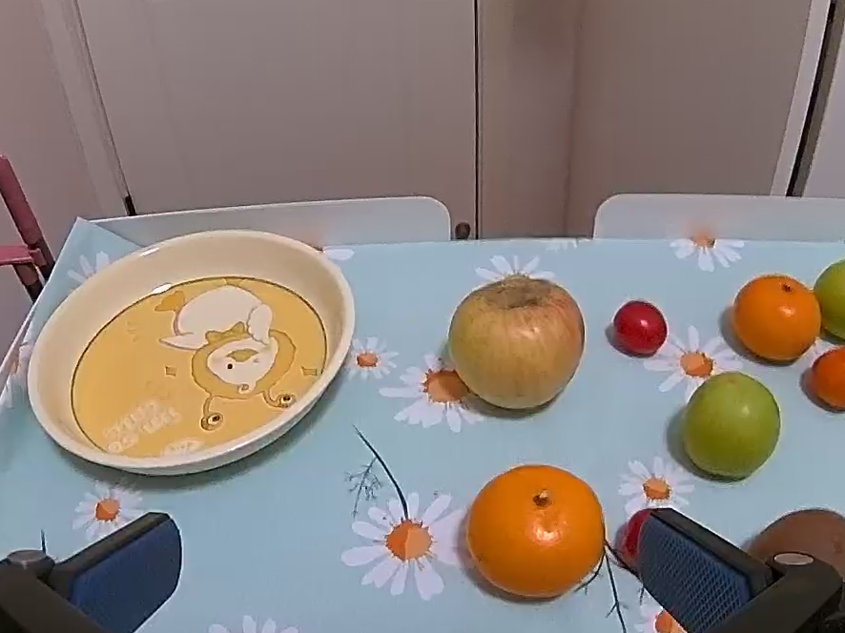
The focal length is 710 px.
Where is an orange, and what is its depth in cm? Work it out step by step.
Position in the image: (538, 523)
Opposite edges: (466, 531), (604, 531)
Apparent size = 604 - 466 = 138 px
Actual size ~ 6.1 cm
Distance = focal length * actual size / apparent size = 710 * 6.1 / 138 = 31.4 cm
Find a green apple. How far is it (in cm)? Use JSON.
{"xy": [729, 417], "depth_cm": 33.5}
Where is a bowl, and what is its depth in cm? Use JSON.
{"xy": [193, 352], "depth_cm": 43.8}
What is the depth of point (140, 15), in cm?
119.5
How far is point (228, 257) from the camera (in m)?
0.482
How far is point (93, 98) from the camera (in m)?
1.302
